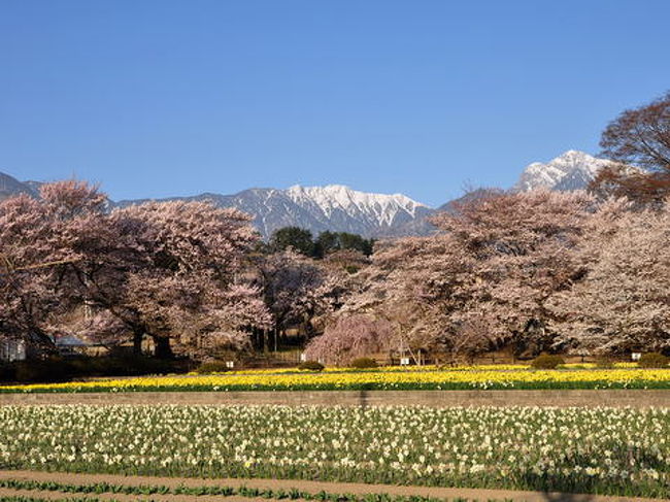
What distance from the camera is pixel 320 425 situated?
54.3 ft

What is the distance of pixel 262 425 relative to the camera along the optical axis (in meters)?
17.1

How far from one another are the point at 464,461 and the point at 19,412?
13.9 metres

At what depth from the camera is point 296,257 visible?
57.9 meters

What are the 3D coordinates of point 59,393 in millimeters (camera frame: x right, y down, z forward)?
(-7987, 4120, 23812)

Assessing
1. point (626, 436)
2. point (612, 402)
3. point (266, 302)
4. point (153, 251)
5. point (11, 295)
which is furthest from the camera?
point (266, 302)

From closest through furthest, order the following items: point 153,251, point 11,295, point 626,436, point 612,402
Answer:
point 626,436, point 612,402, point 11,295, point 153,251

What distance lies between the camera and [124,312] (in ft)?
144

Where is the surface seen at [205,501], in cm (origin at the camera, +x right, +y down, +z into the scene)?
(-160, 309, 1014)

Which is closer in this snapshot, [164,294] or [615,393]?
[615,393]

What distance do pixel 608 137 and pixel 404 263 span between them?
19.4 meters

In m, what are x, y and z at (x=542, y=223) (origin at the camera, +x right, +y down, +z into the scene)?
(10.83, -1.45, 42.88)

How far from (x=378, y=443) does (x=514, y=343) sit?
30.3 m

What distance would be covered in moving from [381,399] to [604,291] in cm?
2033

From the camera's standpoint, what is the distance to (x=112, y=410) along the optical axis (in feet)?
68.0

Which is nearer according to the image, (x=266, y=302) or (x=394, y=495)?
(x=394, y=495)

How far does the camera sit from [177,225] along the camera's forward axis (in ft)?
151

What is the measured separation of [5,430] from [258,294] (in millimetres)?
32937

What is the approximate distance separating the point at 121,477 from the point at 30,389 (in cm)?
1444

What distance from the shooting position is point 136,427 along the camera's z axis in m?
17.3

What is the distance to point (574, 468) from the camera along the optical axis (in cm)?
1063

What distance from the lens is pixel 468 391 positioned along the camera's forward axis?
19516 millimetres
